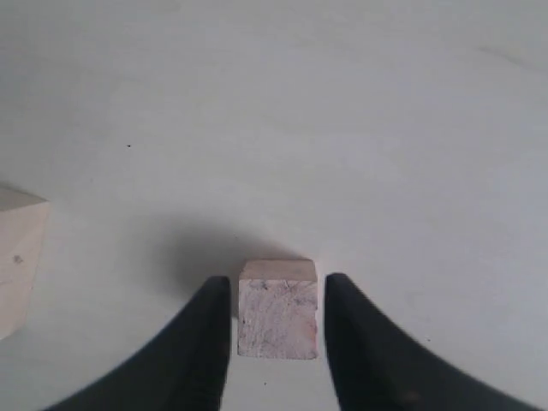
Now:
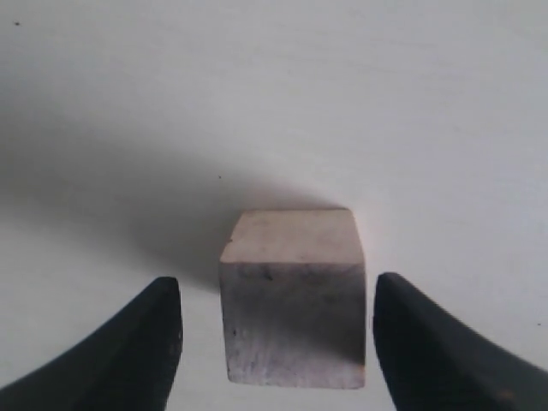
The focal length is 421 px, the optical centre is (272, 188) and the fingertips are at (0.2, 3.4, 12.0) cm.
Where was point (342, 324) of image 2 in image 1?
[304, 317]
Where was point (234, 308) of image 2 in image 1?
[245, 307]
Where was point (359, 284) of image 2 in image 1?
[314, 293]
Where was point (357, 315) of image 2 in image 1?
[312, 311]
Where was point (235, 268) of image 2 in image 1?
[247, 282]
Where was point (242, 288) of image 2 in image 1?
[250, 295]
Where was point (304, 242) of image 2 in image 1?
[285, 272]
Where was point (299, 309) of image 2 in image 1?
[281, 307]
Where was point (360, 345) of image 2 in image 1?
[314, 330]
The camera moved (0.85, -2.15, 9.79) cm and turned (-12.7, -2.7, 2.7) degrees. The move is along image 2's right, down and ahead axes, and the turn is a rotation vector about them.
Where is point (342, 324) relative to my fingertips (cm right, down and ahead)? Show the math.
Match in image 1: (304, 317)
Lens distortion: small
With the camera's turn undone = (304, 317) rotated by (12.7, 2.7, -2.7) degrees = (326, 218)
Parallax in y = 218 - 324 = -106 px
Pixels from centre = 218 - 188 = 30 px
Depth = (focal length * move down - pixels from centre * move ahead) / parallax = (421 * (-2.15) - 30 * 9.79) / (-106) = (-905.15 - 293.7) / (-106) = -1198.85 / (-106) = 11.3 cm
Right of the camera = (x - centre x) * depth / focal length = (342 - 272) * 11.3 / 421 = 1.9 cm
Down from the camera = (y - centre y) * depth / focal length = (324 - 188) * 11.3 / 421 = 3.7 cm
From the fingertips = (right, down, depth) - fingertips = (1.9, 3.7, 11.3) - (0.2, 3.4, 12.0) = (1.7, 0.3, -0.7) cm
Would closing now pinch that exact spot? yes
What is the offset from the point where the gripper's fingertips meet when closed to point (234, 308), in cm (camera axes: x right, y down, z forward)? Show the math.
Match in image 1: (245, 307)
Lens distortion: small
With the camera's turn undone = (245, 307) rotated by (12.7, 2.7, -2.7) degrees = (269, 211)
Parallax in y = 211 - 308 = -97 px
Pixels from centre = 211 - 188 = 23 px
Depth = (focal length * move down - pixels from centre * move ahead) / parallax = (421 * (-2.15) - 23 * 9.79) / (-97) = (-905.15 - 225.17) / (-97) = -1130.32 / (-97) = 11.7 cm
Right of the camera = (x - centre x) * depth / focal length = (234 - 272) * 11.7 / 421 = -1.1 cm
Down from the camera = (y - centre y) * depth / focal length = (308 - 188) * 11.7 / 421 = 3.3 cm
From the fingertips = (right, down, depth) - fingertips = (-1.1, 3.3, 11.7) - (0.2, 3.4, 12.0) = (-1.3, -0.1, -0.3) cm
Would closing now pinch that exact spot? yes
